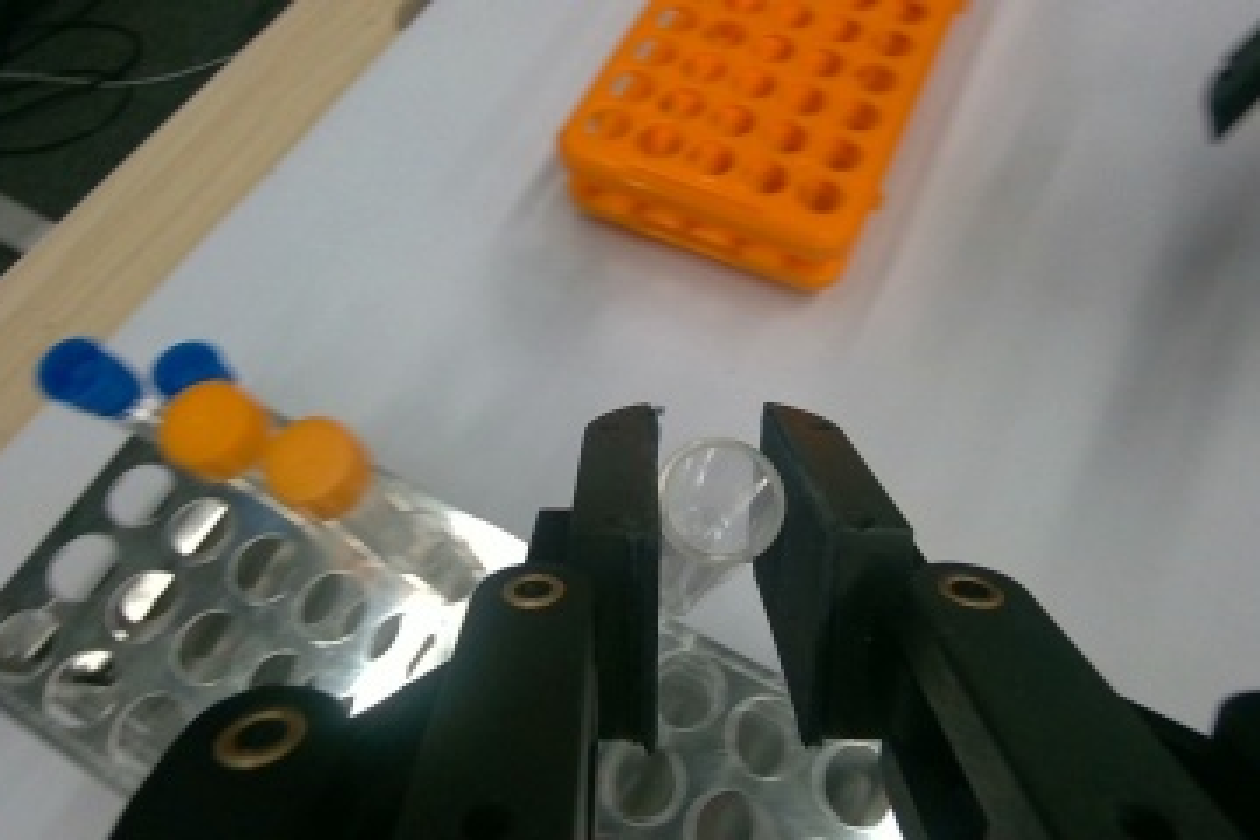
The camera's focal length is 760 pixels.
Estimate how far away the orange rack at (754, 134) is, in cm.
31.6
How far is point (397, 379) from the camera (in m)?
0.315
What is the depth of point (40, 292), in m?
0.367
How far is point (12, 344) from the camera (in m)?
0.355
